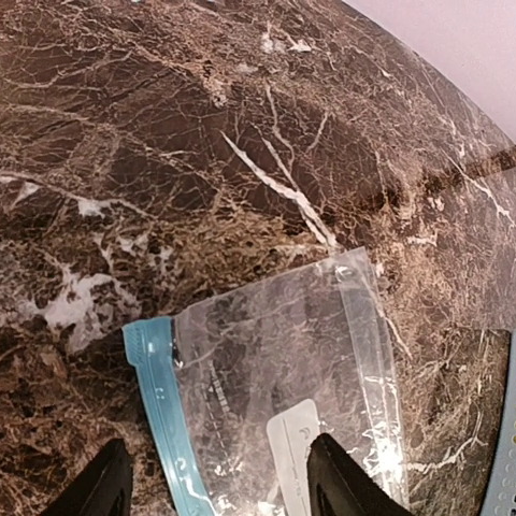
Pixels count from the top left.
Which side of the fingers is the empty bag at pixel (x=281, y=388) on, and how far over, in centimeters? 3 cm to the right
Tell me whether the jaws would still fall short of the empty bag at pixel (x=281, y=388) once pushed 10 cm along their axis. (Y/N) N
